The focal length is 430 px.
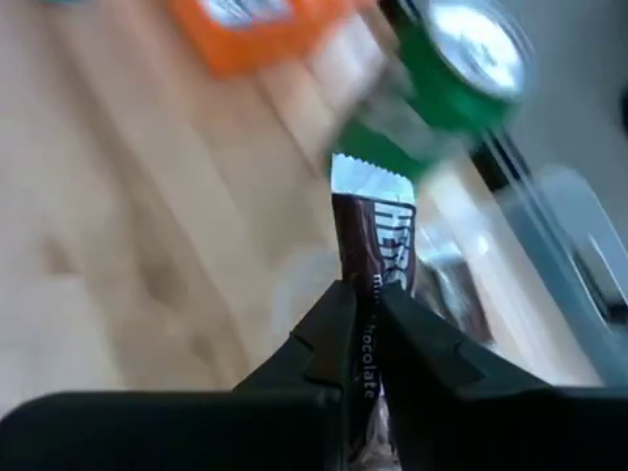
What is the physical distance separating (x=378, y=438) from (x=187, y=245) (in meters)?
0.170

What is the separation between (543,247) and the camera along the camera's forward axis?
283 mm

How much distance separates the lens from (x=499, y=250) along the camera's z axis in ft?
0.985

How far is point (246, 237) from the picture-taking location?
24.5 centimetres

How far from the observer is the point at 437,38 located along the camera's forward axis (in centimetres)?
16.9

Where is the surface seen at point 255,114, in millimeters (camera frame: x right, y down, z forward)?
(-37, -77, 274)

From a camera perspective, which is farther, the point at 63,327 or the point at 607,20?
the point at 607,20

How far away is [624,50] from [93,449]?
2663 millimetres

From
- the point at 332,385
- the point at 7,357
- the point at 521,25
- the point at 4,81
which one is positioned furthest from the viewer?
the point at 521,25

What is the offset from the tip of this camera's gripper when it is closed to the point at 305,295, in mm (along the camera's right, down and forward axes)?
(-20, 16, 137)

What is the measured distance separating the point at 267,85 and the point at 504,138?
0.585 ft

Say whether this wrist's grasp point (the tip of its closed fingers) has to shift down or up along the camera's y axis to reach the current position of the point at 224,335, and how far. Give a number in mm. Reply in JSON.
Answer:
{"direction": "down", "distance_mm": 34}

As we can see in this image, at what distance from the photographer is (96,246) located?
0.220 m

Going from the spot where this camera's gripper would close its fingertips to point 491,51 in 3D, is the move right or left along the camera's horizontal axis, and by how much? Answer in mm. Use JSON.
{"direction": "right", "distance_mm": 59}

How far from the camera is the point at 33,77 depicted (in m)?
0.237

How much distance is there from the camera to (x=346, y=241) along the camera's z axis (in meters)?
0.104

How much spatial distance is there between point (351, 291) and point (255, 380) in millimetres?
42

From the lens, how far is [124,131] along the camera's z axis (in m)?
0.244

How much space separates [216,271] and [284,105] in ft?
0.396

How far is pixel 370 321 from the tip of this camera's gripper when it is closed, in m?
0.011

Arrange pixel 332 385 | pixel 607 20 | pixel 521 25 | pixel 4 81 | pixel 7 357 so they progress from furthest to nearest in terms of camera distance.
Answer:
pixel 607 20
pixel 521 25
pixel 4 81
pixel 7 357
pixel 332 385

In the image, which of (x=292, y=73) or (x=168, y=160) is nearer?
(x=168, y=160)

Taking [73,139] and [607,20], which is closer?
[73,139]

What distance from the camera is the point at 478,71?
6.69 inches

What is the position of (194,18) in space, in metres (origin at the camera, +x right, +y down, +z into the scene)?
(-0.067, -0.122, 0.241)

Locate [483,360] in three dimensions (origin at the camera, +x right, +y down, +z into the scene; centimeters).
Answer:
(2.7, 2.0, 6.6)

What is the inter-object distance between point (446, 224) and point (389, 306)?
21.8 cm
